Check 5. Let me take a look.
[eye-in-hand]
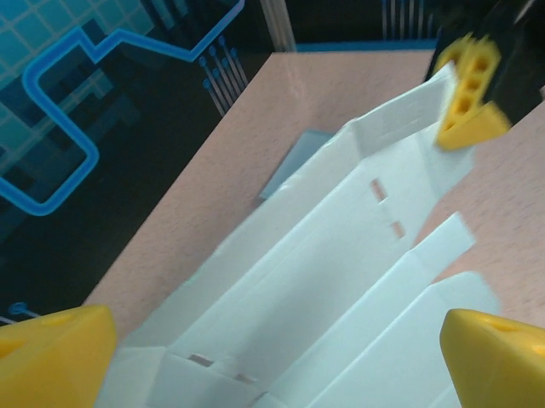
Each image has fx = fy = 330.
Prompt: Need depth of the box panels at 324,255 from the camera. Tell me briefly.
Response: 19.7cm or so.

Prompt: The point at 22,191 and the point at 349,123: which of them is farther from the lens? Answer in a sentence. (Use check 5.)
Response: I think the point at 22,191.

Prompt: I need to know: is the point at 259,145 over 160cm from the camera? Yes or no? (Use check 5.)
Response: No

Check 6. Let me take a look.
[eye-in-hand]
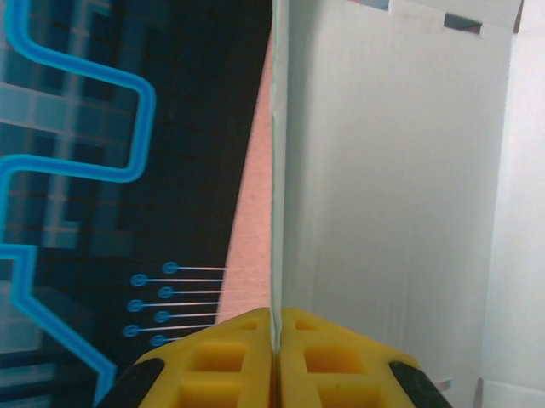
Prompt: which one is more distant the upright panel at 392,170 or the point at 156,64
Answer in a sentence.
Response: The point at 156,64 is more distant.

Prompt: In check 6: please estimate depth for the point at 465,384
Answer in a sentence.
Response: Its depth is about 15.2cm.

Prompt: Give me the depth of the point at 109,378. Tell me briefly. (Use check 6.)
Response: Somewhere near 45.2cm.

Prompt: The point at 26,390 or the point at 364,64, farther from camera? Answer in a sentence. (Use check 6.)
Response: My answer is the point at 26,390.

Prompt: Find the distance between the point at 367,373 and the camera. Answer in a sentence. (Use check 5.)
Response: The depth is 25.7cm.

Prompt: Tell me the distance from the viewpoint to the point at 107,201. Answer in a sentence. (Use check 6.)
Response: The point at 107,201 sits about 41.0cm away.

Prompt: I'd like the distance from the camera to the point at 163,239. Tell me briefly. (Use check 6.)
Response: About 45.3cm.

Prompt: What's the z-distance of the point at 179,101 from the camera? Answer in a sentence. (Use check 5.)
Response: The camera is 62.6cm from the point at 179,101.

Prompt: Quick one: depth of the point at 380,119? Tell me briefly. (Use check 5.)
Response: Maybe 16.1cm.

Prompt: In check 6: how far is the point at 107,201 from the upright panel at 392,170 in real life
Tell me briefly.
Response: About 36.9cm.

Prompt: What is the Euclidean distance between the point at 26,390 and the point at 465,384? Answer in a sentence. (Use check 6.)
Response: That's roughly 48.8cm.

